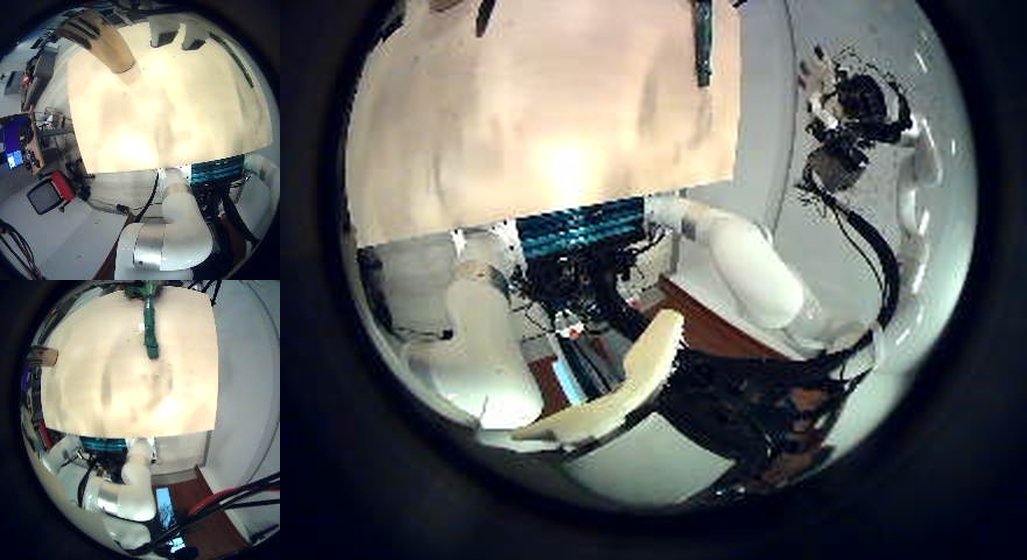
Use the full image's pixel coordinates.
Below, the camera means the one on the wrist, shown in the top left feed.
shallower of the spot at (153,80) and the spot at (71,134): The spot at (153,80).
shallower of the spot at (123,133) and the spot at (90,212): The spot at (123,133).
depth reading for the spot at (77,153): 1.33 meters.
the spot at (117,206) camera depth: 1.22 meters.
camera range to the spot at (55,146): 1.37 meters.
